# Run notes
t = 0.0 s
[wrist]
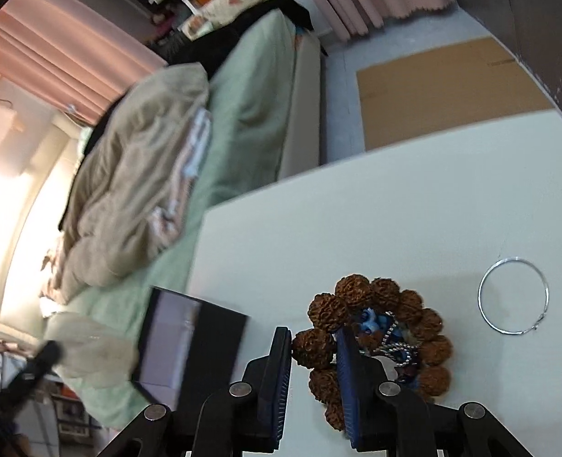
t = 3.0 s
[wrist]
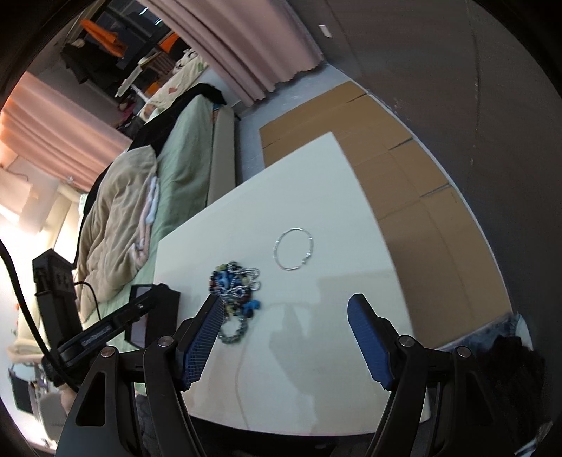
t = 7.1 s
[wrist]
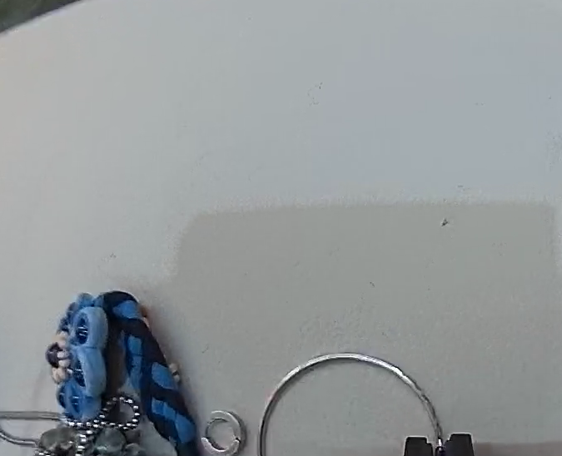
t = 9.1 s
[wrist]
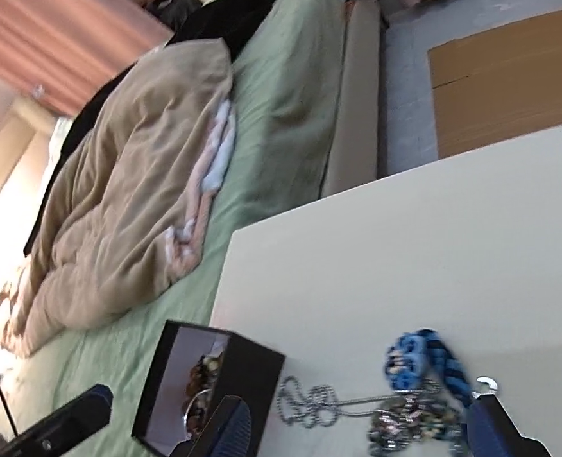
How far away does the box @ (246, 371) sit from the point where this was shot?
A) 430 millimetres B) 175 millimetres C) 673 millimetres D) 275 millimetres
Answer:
D
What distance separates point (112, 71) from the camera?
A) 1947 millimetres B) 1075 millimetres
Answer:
A
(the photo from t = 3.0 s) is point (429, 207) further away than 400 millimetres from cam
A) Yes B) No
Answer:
A
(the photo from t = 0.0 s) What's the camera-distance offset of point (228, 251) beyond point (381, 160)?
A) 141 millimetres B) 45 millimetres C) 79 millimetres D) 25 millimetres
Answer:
C
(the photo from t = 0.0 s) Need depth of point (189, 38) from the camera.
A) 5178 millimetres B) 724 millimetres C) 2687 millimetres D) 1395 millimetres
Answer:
D
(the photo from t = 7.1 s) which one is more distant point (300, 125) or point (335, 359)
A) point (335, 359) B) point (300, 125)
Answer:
B
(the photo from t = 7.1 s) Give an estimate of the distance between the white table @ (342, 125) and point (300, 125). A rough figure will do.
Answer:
13 millimetres.
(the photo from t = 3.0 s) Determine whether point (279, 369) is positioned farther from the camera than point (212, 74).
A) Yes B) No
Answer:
B
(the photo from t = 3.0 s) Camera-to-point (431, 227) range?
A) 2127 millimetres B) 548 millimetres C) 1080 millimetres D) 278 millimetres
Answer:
B
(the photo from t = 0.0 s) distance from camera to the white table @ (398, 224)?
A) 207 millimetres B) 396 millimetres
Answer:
A
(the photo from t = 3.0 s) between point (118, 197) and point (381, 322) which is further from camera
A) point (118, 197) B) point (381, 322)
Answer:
A
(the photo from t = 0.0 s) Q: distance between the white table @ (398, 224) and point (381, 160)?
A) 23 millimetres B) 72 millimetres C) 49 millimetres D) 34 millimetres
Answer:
B
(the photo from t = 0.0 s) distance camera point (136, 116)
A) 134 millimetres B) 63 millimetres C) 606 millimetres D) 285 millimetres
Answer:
C
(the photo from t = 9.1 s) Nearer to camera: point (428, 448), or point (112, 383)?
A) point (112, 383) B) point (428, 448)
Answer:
B
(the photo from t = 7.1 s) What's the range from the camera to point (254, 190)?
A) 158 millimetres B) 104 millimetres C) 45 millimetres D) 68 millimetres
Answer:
A
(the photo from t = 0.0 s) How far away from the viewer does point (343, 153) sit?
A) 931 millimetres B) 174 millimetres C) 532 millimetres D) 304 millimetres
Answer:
A
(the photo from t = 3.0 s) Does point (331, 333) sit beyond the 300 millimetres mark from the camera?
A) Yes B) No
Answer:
B
